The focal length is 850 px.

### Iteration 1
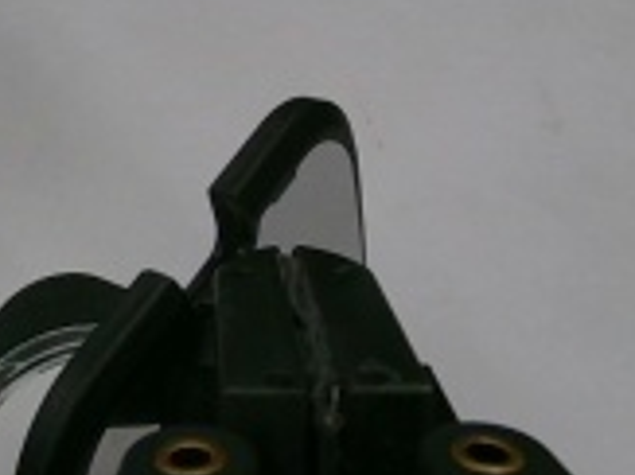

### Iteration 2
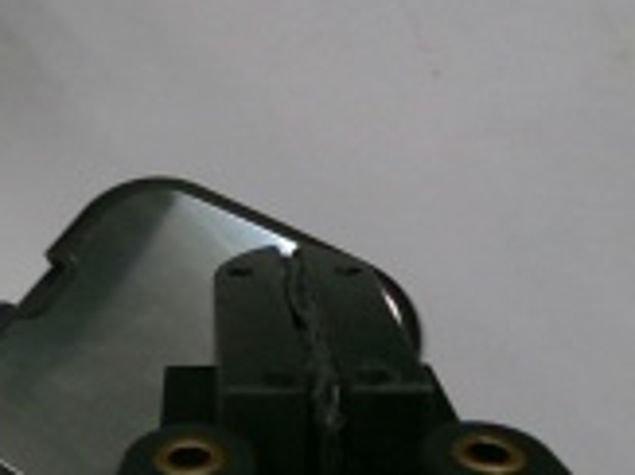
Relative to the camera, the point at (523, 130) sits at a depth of 31.4cm.
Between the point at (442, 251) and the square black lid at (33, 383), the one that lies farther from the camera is the point at (442, 251).
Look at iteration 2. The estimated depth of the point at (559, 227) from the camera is 28.9cm.
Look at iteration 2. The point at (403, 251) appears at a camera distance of 27.7cm.
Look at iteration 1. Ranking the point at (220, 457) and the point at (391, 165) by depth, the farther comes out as the point at (391, 165).
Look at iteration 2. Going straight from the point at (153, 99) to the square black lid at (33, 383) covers 17.8cm.
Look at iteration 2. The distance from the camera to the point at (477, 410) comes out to 24.6cm.
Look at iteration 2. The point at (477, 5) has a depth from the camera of 35.3cm.
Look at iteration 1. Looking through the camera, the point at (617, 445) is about 27.3cm away.
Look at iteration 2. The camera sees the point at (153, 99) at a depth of 30.9cm.
